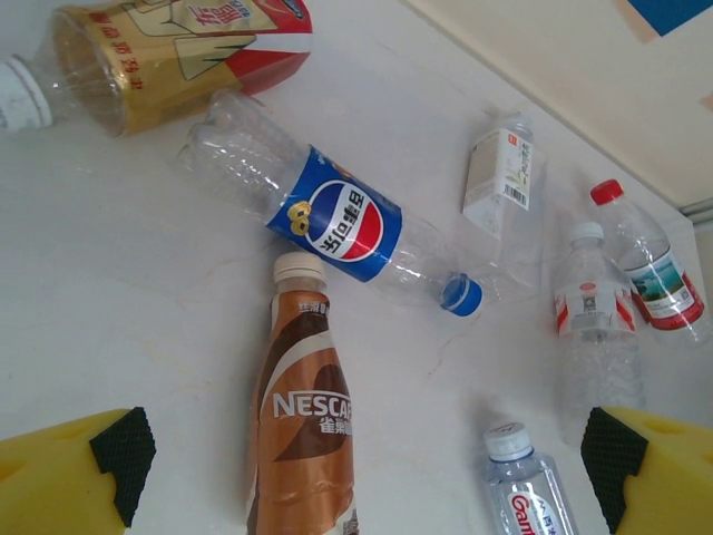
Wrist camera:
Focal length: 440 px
Looking through the camera, the spot at pixel (695, 465) is about 65mm away.
The Euclidean distance from the brown bottle at (303, 435) to the spot at pixel (448, 409) measures 163mm.
Measured from the camera, the spot at pixel (464, 449) is 338mm away.
Looking at the brown bottle at (303, 435) and the spot at pixel (448, 409), the one further back is the spot at pixel (448, 409).
